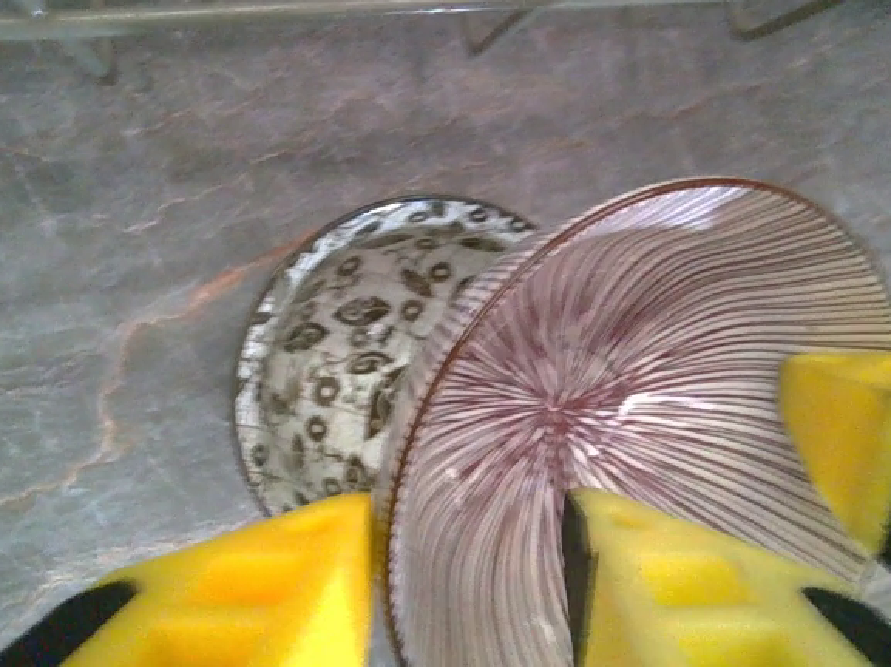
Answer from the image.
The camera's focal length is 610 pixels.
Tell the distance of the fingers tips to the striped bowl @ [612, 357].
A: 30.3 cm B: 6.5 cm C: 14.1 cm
B
